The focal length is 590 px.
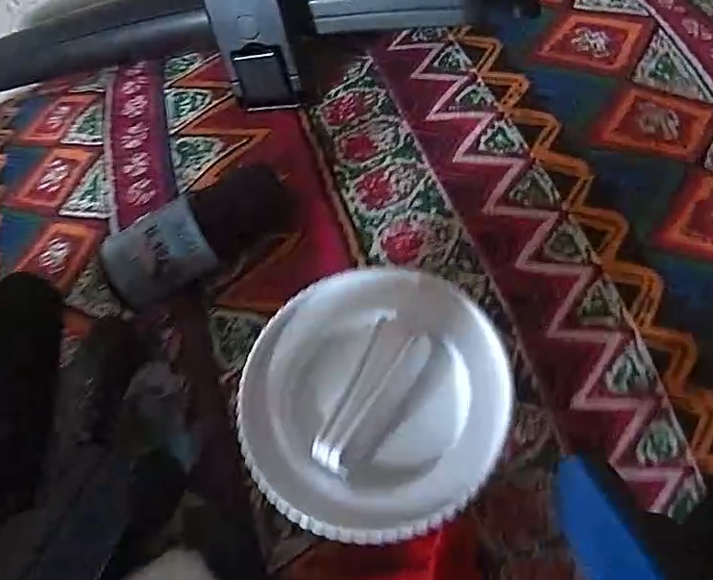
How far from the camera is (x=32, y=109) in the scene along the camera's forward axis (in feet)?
0.66

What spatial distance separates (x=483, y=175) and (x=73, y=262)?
0.383 ft

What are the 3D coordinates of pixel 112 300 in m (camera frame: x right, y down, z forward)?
(-0.065, 0.003, 0.149)

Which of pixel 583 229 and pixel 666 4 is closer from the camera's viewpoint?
pixel 583 229

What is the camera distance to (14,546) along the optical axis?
0.216ft

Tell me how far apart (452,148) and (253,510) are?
0.318 feet

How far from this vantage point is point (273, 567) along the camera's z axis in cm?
11.1

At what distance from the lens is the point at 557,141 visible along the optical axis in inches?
5.41

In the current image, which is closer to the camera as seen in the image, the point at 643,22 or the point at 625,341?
the point at 625,341

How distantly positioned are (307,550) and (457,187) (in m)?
0.09

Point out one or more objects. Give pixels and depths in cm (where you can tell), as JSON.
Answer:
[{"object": "white round lid", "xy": [375, 408]}, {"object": "dark thread roll", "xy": [192, 235]}, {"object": "black selfie stick", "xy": [250, 13], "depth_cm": 15.2}]

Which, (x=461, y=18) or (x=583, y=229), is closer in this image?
(x=583, y=229)

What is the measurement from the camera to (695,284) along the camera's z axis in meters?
0.12

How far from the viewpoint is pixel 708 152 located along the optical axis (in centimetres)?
12.6

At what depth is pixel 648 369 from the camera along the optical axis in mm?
110

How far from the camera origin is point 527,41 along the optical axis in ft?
0.50

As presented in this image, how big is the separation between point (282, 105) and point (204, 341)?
7.2 centimetres

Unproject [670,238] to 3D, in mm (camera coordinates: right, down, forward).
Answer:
(71, -11, 120)
